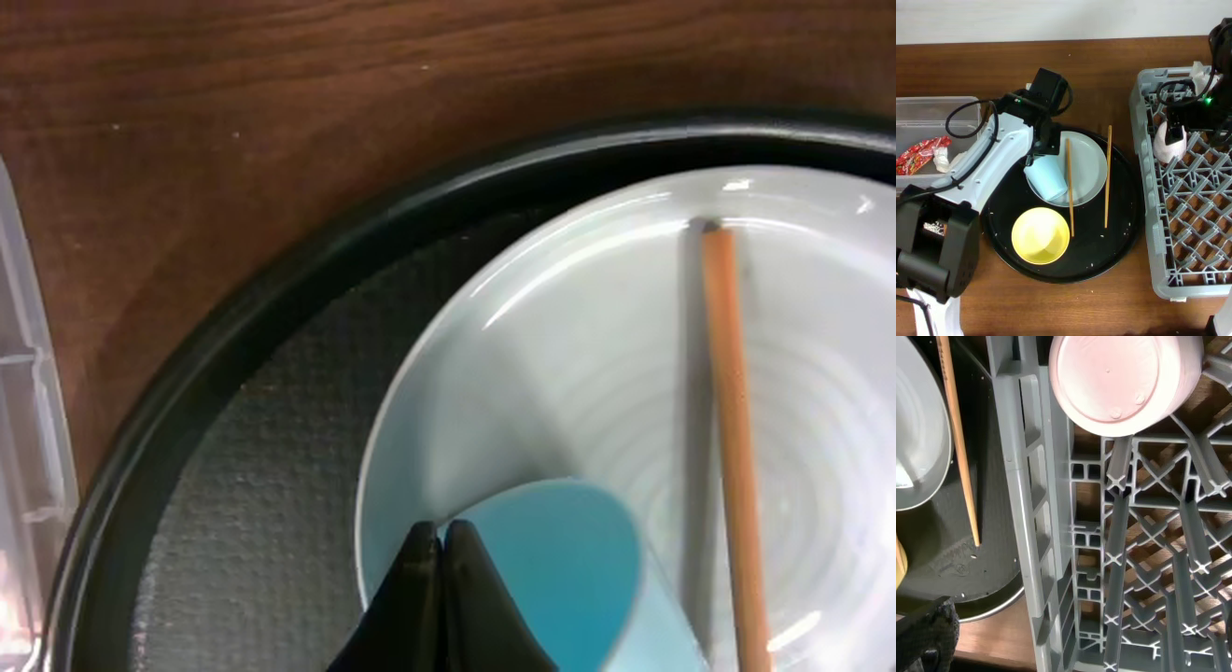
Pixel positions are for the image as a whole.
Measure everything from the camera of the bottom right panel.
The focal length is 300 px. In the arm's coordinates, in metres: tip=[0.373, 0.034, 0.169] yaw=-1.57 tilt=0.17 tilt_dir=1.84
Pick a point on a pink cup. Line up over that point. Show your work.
Pink cup: at (1123, 378)
Going straight down, the gripper lands at: (1122, 452)
Offset right in the image ≈ 0.003 m
Offset up in the image ≈ 0.063 m
Image right, in the arm's axes = (cos(yaw), sin(yaw)) = (cos(-1.57), sin(-1.57)) = (0.001, -1.000)
Image up, in the arm's axes = (-sin(yaw), cos(yaw)) = (1.000, 0.001)
Move = offset right × image right + offset up × image up = 0.003 × (0.001, -1.000) + 0.063 × (1.000, 0.001) = (0.063, -0.003) m
Goal = tip + move = (0.373, 0.034) + (0.063, -0.003) = (0.436, 0.031) m
Length of the move = √(0.063² + (-0.003)²) = 0.063 m
Lined up before the move (within 0.02 m)? 0.063 ≥ 0.02, so no
